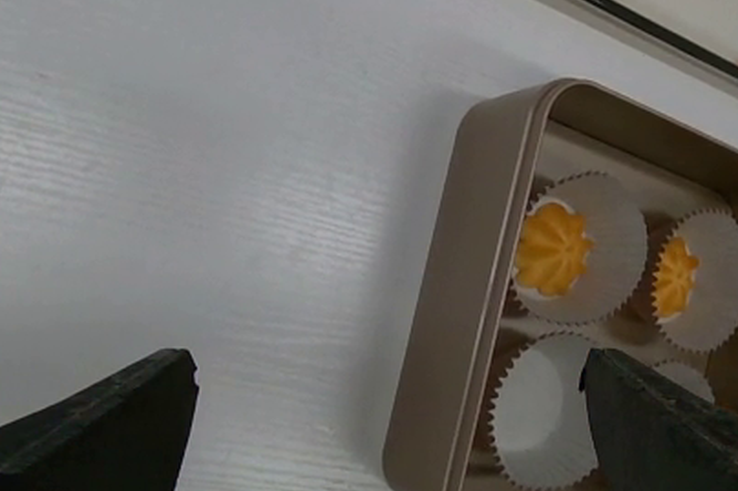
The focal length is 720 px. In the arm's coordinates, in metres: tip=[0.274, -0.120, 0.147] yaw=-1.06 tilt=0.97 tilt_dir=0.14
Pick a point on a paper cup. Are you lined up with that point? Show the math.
Paper cup: at (543, 446)
Spot straight below the gripper: (232, 323)
Error right in the picture ≈ 0.142 m
Error up in the picture ≈ -0.062 m
Picture right, in the arm's axes = (cos(yaw), sin(yaw)) = (cos(-1.06), sin(-1.06)) = (0.489, -0.872)
Picture up, in the arm's axes = (-sin(yaw), cos(yaw)) = (0.872, 0.489)
Move = error right · picture right + error up · picture up = 0.142 · (0.489, -0.872) + (-0.062) · (0.872, 0.489) = (0.015, -0.154) m
New position = tip + move = (0.274, -0.120) + (0.015, -0.154) = (0.289, -0.274) m
Distance to move = √(0.015² + (-0.154)²) = 0.155 m
Lined up (within 0.02 m)? 0.155 ≥ 0.02, so no
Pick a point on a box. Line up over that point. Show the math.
Box: at (530, 137)
Spot straight below the gripper: (232, 323)
Error right in the picture ≈ 0.099 m
Error up in the picture ≈ 0.070 m
Picture right, in the arm's axes = (cos(yaw), sin(yaw)) = (cos(-1.06), sin(-1.06)) = (0.489, -0.872)
Picture up, in the arm's axes = (-sin(yaw), cos(yaw)) = (0.872, 0.489)
Move = error right · picture right + error up · picture up = 0.099 · (0.489, -0.872) + 0.070 · (0.872, 0.489) = (0.109, -0.052) m
New position = tip + move = (0.274, -0.120) + (0.109, -0.052) = (0.383, -0.172) m
Distance to move = √(0.109² + (-0.052)²) = 0.121 m
Lined up to begin with (within 0.02 m)? 0.121 ≥ 0.02, so no
